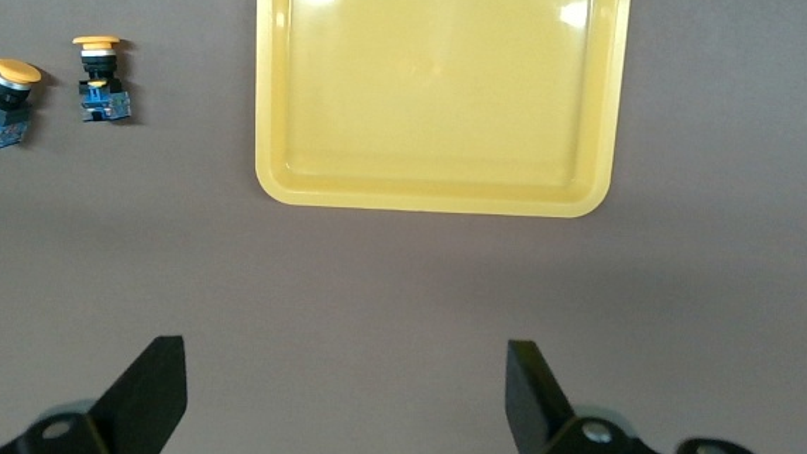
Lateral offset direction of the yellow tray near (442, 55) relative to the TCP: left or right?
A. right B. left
A. right
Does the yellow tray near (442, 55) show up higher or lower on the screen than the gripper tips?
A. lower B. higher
B. higher
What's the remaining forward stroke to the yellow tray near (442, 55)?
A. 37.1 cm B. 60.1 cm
A. 37.1 cm
